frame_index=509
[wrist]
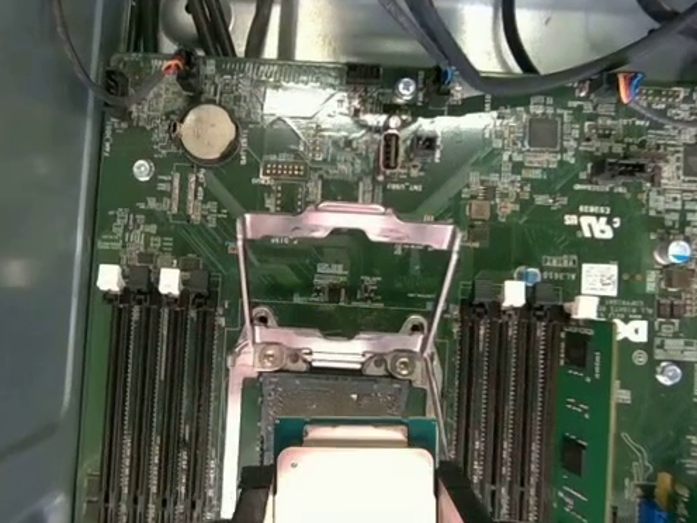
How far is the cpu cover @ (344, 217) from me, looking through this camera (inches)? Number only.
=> 5.8
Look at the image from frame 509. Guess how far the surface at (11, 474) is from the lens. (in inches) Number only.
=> 6.1
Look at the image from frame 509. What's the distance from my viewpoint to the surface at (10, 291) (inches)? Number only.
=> 5.9
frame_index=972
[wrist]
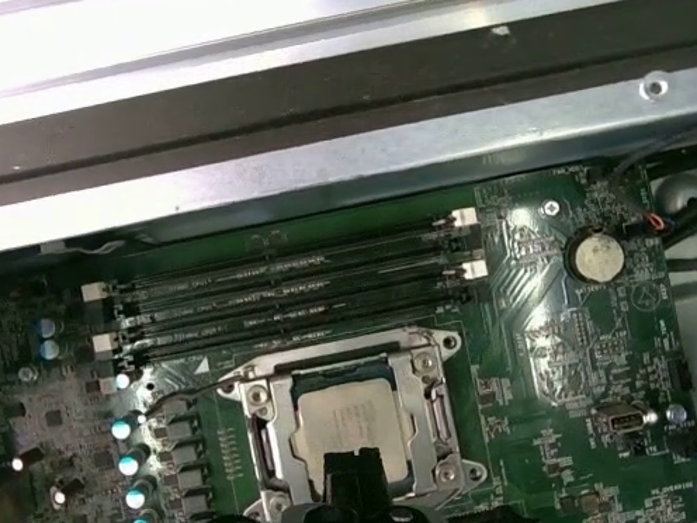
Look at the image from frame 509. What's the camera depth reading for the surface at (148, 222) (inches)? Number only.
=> 7.8
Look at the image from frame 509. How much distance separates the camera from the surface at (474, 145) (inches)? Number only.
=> 8.2
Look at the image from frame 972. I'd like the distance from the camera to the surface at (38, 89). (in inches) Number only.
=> 9.9
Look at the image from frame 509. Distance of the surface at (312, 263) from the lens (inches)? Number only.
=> 7.9
